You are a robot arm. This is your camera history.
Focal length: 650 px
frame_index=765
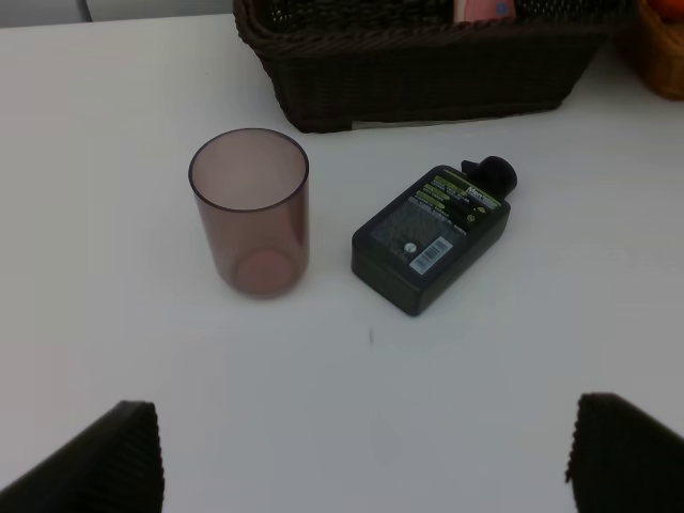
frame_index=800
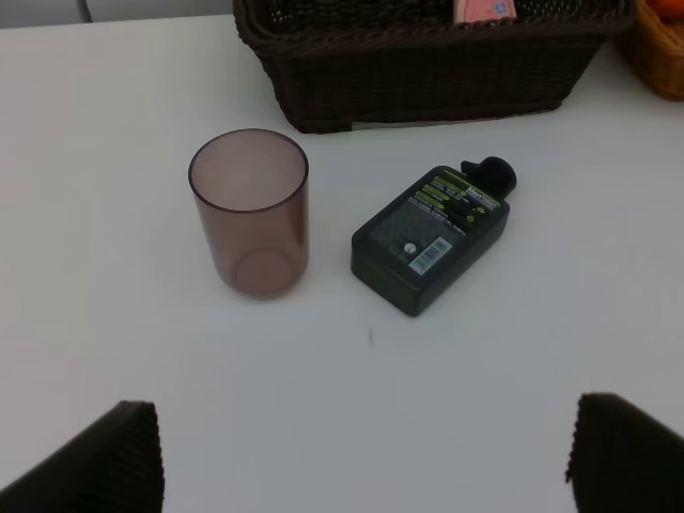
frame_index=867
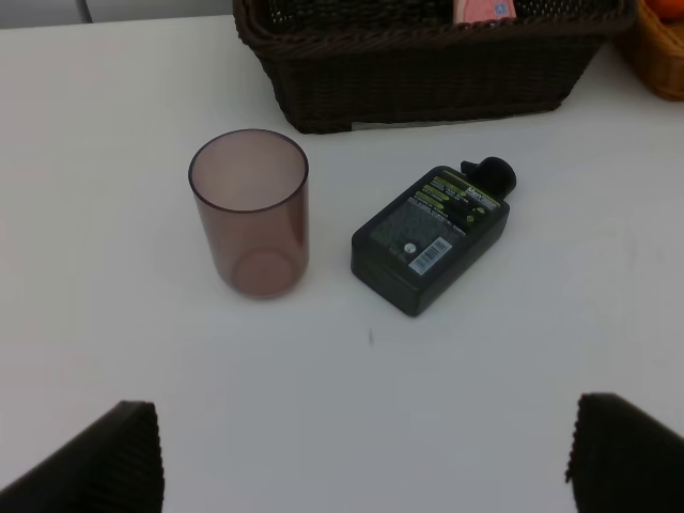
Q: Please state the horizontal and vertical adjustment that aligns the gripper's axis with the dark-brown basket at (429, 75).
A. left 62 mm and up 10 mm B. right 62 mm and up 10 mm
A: B. right 62 mm and up 10 mm
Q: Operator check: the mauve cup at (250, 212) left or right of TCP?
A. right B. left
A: B. left
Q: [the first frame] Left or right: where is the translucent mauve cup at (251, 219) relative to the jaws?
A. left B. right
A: A. left
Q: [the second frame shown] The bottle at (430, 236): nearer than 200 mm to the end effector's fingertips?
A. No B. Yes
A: A. No
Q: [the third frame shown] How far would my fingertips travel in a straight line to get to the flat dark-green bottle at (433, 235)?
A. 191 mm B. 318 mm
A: B. 318 mm
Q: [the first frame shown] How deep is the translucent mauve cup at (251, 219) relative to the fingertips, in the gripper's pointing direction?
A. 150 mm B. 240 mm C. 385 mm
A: B. 240 mm
